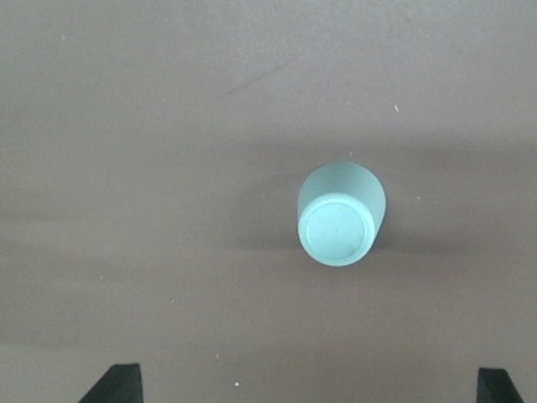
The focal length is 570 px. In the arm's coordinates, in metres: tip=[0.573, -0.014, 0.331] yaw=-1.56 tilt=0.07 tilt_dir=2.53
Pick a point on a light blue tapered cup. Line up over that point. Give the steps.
Light blue tapered cup: pixel (341, 201)
Going straight down, the gripper lands at: (347, 198)
Offset right in the image ~ -0.005 m
Offset up in the image ~ -0.001 m
Image right, in the arm's axes = (cos(yaw), sin(yaw)) = (cos(-1.56), sin(-1.56)) = (0.011, -1.000)
Image up, in the arm's axes = (-sin(yaw), cos(yaw)) = (1.000, 0.011)
Move = offset right * image right + offset up * image up = -0.005 * (0.011, -1.000) + (-0.001) * (1.000, 0.011) = (-0.001, 0.005) m
Goal = tip + move = (0.573, -0.014) + (-0.001, 0.005) = (0.572, -0.009) m
Length of the move = sqrt((-0.001)**2 + 0.005**2) = 0.005 m
Lined up before moving (within 0.02 m)? 0.005 < 0.02, so yes
